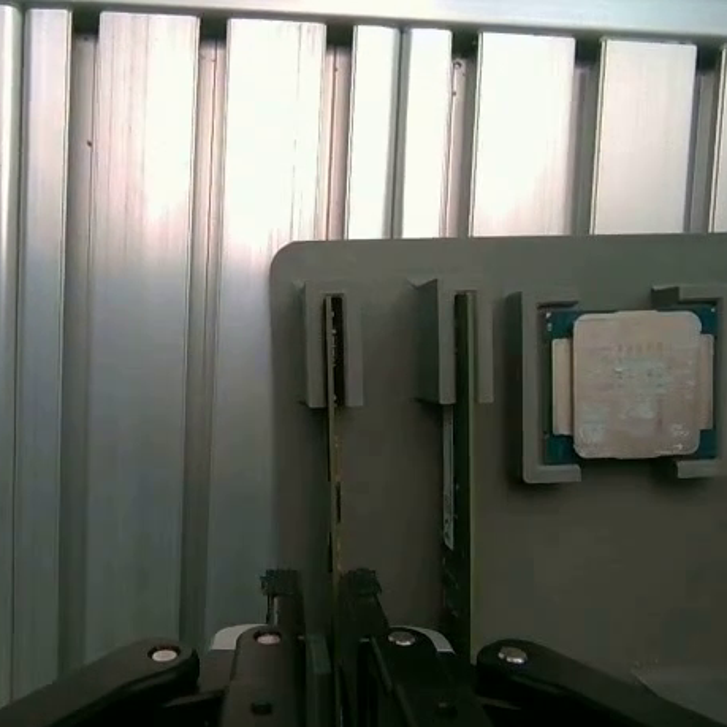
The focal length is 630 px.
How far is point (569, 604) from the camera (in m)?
0.198
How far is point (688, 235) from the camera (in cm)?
19.6
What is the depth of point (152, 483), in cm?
20.1
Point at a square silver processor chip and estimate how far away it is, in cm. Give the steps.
Position in the image: (637, 404)
Endpoints: (636, 311), (636, 458)
Span in pixels = 458 - 311 = 147 px
Actual span ~ 4.3 cm
Depth = focal length * actual span / span in pixels = 630 * 4.3 / 147 = 18.4 cm
